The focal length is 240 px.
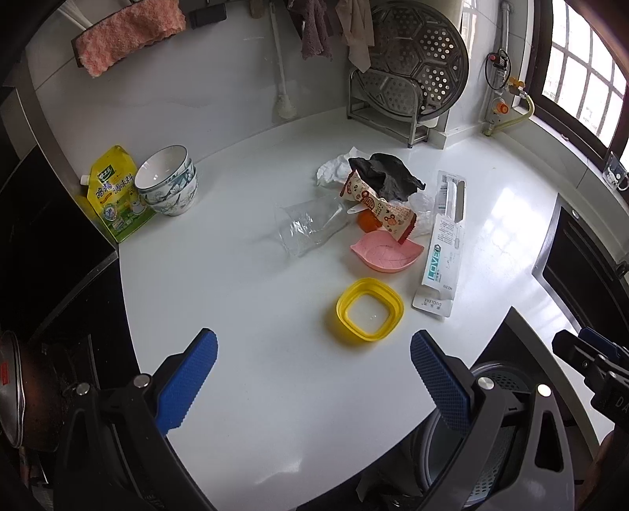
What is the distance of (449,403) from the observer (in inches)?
2.63

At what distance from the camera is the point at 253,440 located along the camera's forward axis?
20.5cm

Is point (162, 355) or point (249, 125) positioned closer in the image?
point (162, 355)

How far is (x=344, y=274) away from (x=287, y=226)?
120 millimetres

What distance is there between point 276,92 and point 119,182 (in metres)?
0.385

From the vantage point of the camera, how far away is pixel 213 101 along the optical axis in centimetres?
37.5

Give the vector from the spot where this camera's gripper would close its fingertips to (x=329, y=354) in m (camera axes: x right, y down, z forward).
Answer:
(0.018, 0.068, 0.128)

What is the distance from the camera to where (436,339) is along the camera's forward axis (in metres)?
0.256

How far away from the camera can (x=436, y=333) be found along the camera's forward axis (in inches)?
10.22

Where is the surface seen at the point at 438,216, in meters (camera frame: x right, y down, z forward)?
(0.173, -0.065, 0.298)

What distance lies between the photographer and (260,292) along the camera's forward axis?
0.308 m

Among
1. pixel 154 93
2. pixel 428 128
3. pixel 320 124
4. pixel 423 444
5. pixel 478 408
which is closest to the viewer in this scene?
pixel 478 408

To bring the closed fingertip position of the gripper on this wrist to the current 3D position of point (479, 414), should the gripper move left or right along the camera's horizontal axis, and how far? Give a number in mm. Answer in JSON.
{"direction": "right", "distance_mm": 51}

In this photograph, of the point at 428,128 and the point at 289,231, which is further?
the point at 428,128

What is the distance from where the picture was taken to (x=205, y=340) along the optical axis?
0.095 m

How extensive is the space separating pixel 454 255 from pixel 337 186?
0.772 ft

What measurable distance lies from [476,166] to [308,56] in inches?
17.74

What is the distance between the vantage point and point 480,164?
45.8 centimetres

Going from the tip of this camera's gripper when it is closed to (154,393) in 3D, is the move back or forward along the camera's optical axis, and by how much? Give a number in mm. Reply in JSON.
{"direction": "back", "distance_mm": 71}

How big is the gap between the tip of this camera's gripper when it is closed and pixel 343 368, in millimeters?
147

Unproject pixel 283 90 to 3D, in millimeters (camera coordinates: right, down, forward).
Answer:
(-68, -388, 435)

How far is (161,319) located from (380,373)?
11.88 inches

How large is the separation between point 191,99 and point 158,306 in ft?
1.266

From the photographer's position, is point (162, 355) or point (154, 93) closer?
point (162, 355)

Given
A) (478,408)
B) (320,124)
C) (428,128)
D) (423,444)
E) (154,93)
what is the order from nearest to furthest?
(478,408)
(423,444)
(154,93)
(428,128)
(320,124)

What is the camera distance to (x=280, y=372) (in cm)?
25.0

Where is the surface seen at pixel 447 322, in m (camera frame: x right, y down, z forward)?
(0.169, 0.074, 0.266)
